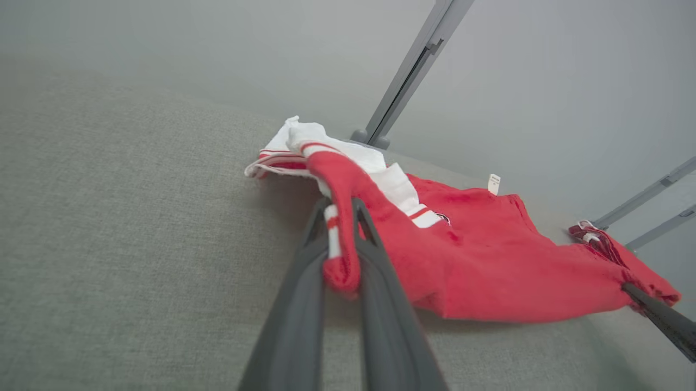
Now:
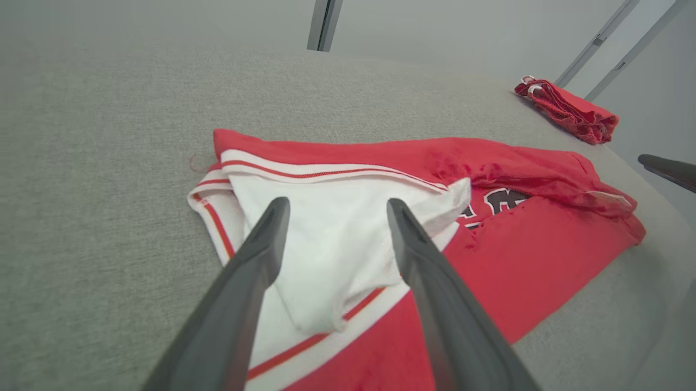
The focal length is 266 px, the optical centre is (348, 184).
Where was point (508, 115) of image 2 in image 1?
hidden
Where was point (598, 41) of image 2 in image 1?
[666, 182]
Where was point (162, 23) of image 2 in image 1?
[249, 80]
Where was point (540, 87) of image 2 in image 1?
[598, 238]
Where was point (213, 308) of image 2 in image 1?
on the gripper
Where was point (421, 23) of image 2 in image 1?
[483, 128]
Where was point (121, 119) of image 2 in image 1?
[178, 216]
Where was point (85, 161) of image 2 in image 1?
[131, 263]
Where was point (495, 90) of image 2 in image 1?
[548, 229]
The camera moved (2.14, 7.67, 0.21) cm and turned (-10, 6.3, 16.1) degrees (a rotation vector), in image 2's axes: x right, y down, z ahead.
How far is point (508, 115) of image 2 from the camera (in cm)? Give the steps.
In image 1: hidden, so can't triangulate
Estimated depth ≈ 40.3 cm
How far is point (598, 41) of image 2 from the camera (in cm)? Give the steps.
In image 1: (666, 182)
Lens distortion: too large to triangulate
Estimated depth ≈ 99.4 cm
